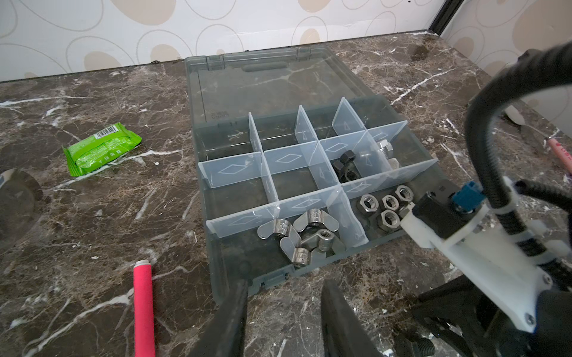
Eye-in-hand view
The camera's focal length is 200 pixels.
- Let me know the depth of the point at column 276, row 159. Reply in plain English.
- It's 25.7 centimeters away.
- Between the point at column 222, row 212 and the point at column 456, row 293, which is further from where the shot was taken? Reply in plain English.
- Probably the point at column 222, row 212.
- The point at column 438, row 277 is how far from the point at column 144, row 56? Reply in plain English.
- Looks like 60.1 centimeters.
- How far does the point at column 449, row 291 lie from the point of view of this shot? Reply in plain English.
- About 19.2 centimeters.
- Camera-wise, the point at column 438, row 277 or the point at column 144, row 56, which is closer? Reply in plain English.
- Should be the point at column 438, row 277.
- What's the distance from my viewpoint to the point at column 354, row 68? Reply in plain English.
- 44.4 centimeters from the camera.
